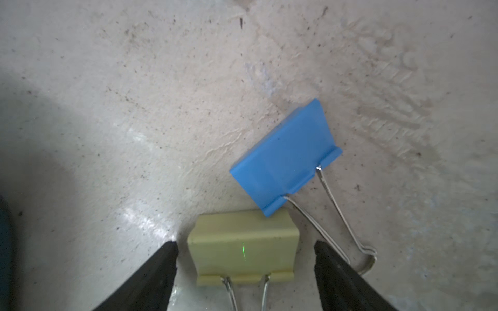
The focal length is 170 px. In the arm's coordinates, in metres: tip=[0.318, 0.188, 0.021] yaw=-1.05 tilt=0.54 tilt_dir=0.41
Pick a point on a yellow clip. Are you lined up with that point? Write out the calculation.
Yellow clip: pixel (229, 234)
Spot straight below the gripper: (247, 253)
Error right in the image ≈ -0.010 m
Error up in the image ≈ 0.014 m
Image right, in the arm's axes = (cos(yaw), sin(yaw)) = (cos(-1.05), sin(-1.05)) = (0.498, -0.867)
Image up, in the arm's axes = (-sin(yaw), cos(yaw)) = (0.867, 0.498)
Move = error right × image right + error up × image up = -0.010 × (0.498, -0.867) + 0.014 × (0.867, 0.498) = (0.007, 0.016) m
Target = tip + move = (0.318, 0.188) + (0.007, 0.016) = (0.325, 0.204) m
Distance to move = √(0.007² + 0.016²) = 0.017 m
Lined up (within 0.02 m)? 0.017 < 0.02, so yes
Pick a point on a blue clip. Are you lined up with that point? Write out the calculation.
Blue clip: pixel (286, 158)
Spot straight below the gripper: (247, 253)
Error right in the image ≈ 0.018 m
Error up in the image ≈ 0.047 m
Image right, in the arm's axes = (cos(yaw), sin(yaw)) = (cos(-1.05), sin(-1.05)) = (0.498, -0.867)
Image up, in the arm's axes = (-sin(yaw), cos(yaw)) = (0.867, 0.498)
Move = error right × image right + error up × image up = 0.018 × (0.498, -0.867) + 0.047 × (0.867, 0.498) = (0.050, 0.008) m
Target = tip + move = (0.318, 0.188) + (0.050, 0.008) = (0.368, 0.196) m
Distance to move = √(0.050² + 0.008²) = 0.051 m
Lined up (within 0.02 m)? 0.051 ≥ 0.02, so no
